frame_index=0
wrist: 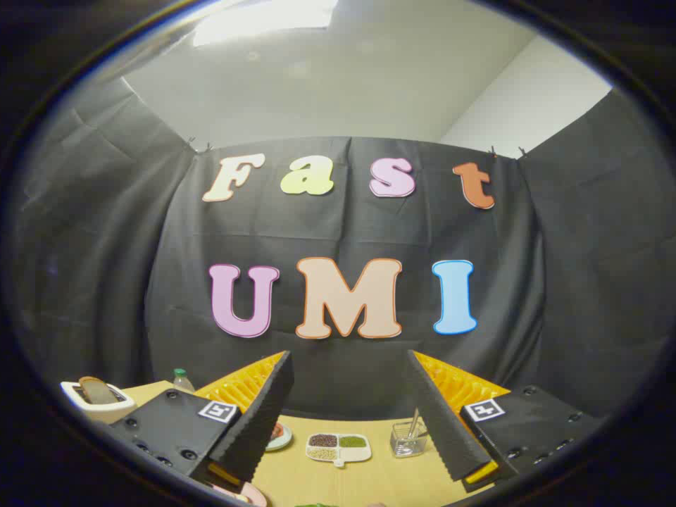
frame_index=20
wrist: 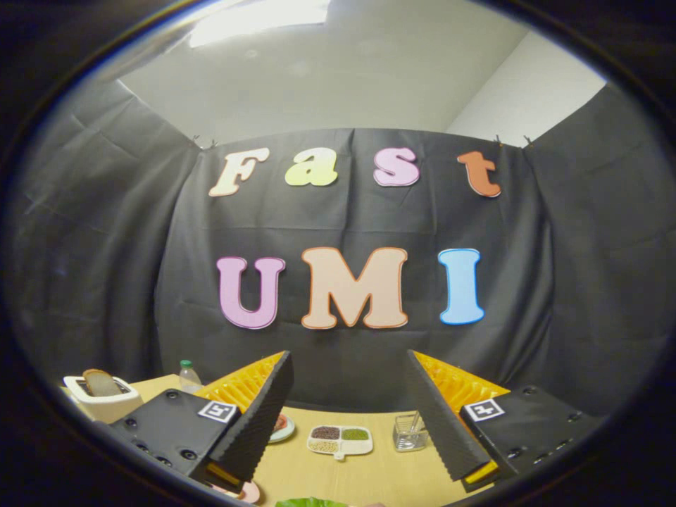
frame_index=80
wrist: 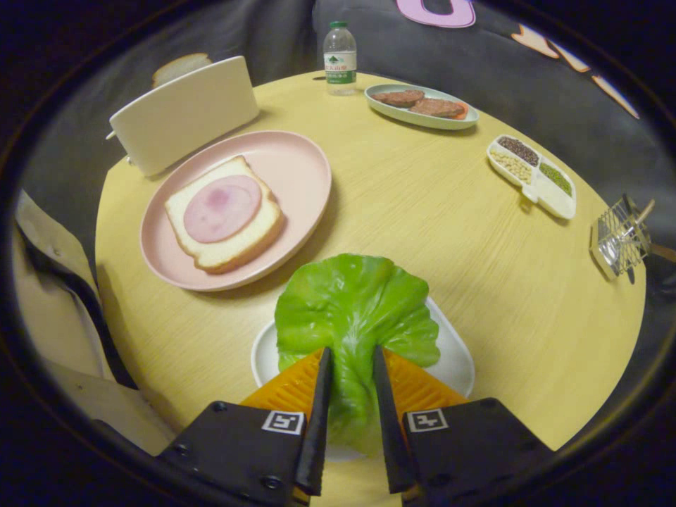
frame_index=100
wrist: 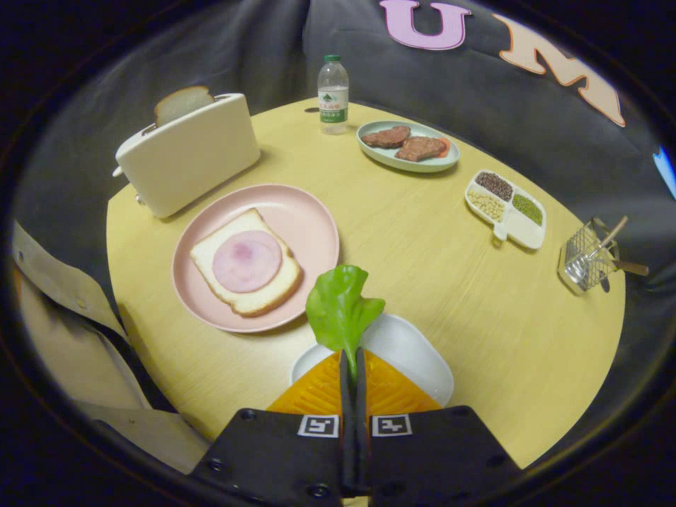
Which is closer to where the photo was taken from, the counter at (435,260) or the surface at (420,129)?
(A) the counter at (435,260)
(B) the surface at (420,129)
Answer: (A)
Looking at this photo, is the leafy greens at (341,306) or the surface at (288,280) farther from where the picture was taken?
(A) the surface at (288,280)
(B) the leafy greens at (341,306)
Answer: (A)
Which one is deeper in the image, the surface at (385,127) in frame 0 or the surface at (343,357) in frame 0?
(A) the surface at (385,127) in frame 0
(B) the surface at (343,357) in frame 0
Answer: (A)
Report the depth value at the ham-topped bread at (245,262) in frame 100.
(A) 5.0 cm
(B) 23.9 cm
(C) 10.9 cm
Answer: (B)
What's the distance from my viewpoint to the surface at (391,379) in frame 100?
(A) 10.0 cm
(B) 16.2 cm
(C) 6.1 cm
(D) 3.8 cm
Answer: (A)
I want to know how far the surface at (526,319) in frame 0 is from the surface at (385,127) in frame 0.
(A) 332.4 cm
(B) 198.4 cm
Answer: (B)
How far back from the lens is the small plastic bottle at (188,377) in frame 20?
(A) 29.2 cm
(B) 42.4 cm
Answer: (B)
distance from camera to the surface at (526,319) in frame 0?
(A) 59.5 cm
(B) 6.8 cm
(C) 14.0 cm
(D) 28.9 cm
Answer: (A)
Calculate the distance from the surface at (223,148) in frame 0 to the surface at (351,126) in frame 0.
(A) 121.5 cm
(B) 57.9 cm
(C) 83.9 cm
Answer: (A)
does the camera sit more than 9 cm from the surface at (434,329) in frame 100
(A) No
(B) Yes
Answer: (B)
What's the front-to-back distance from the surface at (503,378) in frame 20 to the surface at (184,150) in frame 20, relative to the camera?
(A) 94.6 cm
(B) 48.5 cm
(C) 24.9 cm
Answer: (B)
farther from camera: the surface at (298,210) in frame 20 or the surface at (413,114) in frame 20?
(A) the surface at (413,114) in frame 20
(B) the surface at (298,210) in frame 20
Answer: (A)
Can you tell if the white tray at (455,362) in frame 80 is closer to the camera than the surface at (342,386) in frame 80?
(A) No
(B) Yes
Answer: (A)
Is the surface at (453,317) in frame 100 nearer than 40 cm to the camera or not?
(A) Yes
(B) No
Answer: (A)
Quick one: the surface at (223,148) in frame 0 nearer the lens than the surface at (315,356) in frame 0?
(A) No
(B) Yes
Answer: (A)
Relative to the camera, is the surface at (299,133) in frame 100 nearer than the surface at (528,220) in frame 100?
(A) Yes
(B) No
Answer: (B)
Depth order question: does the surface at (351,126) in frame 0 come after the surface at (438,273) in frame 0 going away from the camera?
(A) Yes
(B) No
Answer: (A)
